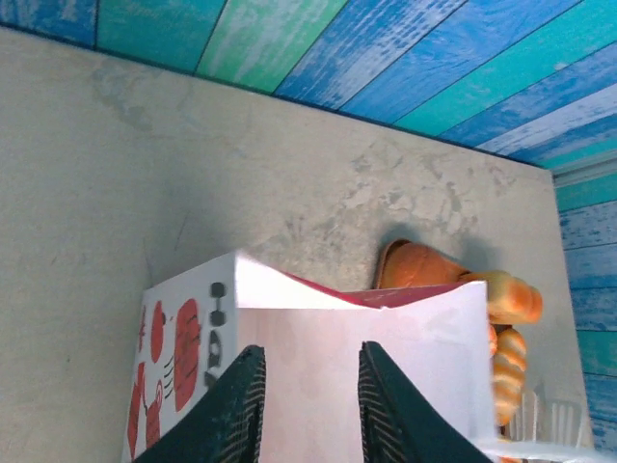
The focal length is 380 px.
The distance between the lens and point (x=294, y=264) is 414 millimetres.
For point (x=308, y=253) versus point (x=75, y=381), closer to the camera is point (x=75, y=381).
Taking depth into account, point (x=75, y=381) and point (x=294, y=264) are 222 millimetres apart.
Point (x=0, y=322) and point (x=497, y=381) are 551 millimetres apart.
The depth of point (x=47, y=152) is 312 millimetres.
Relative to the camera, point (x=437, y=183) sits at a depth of 559 millimetres.
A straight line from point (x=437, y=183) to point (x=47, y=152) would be 478 millimetres long.
